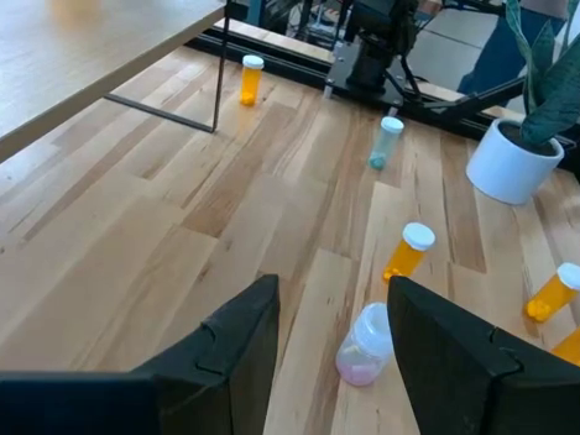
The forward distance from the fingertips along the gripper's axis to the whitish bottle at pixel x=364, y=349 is 124 millimetres.
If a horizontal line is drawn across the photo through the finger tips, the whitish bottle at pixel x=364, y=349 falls below it.
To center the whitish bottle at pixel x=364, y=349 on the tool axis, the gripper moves 29 millimetres to the right and 111 millimetres down.
